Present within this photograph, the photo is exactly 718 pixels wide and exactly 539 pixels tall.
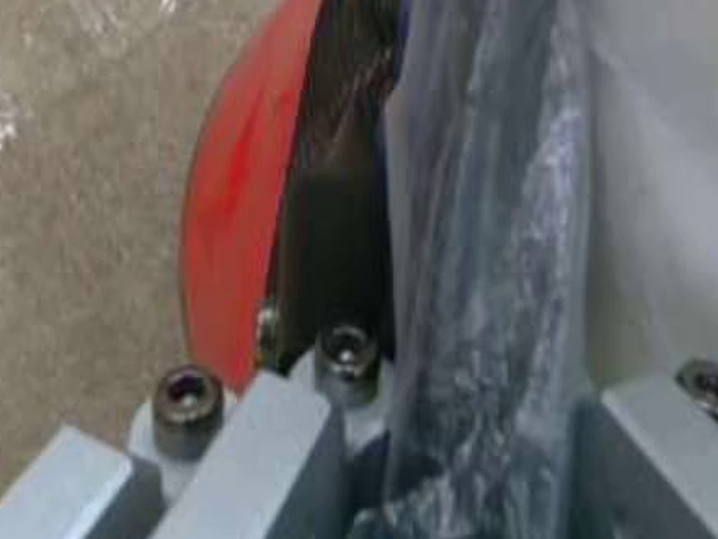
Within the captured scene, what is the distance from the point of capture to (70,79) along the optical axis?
44.6 cm

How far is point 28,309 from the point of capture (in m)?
0.413

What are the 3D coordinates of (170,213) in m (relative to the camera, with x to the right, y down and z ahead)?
(-0.108, -0.024, 0.449)

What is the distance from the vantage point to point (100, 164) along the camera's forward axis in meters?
0.442

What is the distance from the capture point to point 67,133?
1.440ft

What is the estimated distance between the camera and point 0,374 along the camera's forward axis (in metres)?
0.402

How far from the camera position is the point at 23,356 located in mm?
407

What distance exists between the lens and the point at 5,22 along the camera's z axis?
0.440m

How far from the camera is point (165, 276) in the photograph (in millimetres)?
441

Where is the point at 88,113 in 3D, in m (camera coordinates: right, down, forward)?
(-0.155, -0.067, 0.446)

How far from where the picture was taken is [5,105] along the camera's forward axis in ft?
1.411
